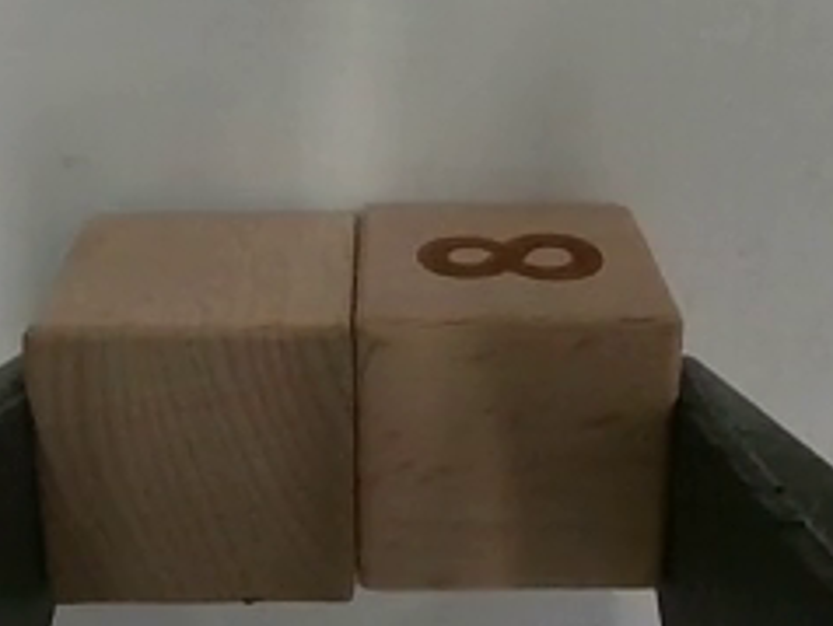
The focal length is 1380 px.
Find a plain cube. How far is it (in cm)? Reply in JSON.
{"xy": [190, 340], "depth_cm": 12.4}
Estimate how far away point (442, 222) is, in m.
0.15
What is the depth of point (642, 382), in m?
0.12
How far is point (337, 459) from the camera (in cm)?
12.7
